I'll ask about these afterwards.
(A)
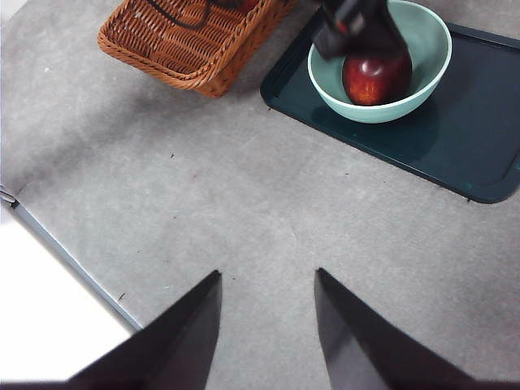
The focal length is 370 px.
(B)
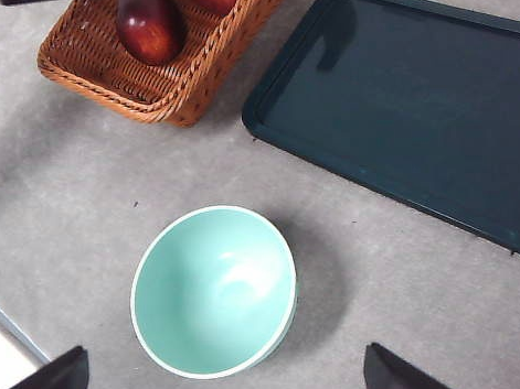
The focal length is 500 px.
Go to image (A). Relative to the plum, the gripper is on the left.
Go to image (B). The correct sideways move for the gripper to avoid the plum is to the right.
